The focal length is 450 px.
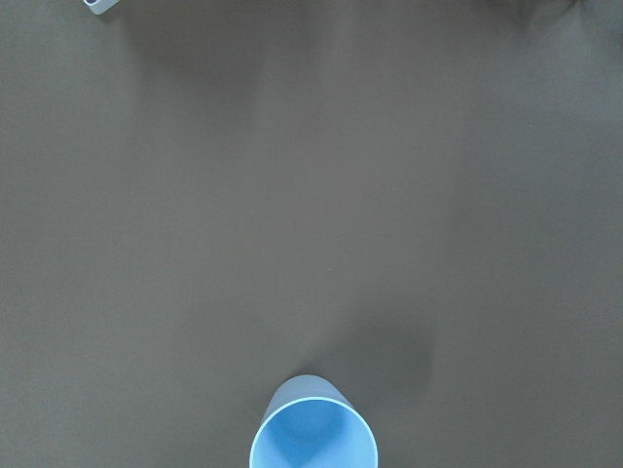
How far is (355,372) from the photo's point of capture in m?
0.351

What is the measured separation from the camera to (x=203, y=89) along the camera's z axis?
1.135ft

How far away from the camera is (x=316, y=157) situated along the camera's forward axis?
35.2 cm

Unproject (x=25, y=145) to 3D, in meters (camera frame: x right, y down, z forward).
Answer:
(-0.212, -0.067, 0.335)

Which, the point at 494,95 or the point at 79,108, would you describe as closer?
the point at 79,108

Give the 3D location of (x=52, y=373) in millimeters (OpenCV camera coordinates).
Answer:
(-192, 101, 333)

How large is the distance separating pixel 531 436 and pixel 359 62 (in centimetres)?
32.6

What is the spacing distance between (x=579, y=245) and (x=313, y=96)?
0.805ft

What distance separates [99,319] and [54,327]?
0.033 metres

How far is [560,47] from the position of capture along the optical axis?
1.210 feet

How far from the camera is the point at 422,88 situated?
1.178ft

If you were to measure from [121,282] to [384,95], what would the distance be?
247 millimetres

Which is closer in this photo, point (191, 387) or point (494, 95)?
point (191, 387)

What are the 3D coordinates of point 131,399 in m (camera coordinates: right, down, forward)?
(-0.134, 0.121, 0.337)

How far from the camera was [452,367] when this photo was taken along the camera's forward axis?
35.7 centimetres

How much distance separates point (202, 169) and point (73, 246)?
111 mm

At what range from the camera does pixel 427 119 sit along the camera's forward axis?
14.12 inches

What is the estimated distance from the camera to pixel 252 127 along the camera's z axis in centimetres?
34.8

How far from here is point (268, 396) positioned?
345 mm

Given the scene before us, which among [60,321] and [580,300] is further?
[580,300]

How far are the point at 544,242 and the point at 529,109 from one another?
0.108 m
